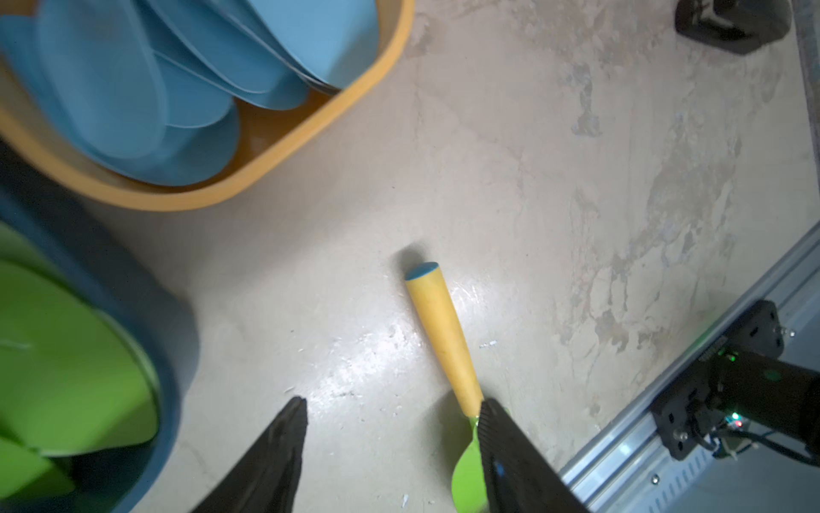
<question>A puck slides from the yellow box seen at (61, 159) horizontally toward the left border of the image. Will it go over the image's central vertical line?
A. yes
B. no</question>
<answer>B</answer>
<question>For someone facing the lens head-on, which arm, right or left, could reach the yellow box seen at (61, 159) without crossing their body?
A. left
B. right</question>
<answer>B</answer>
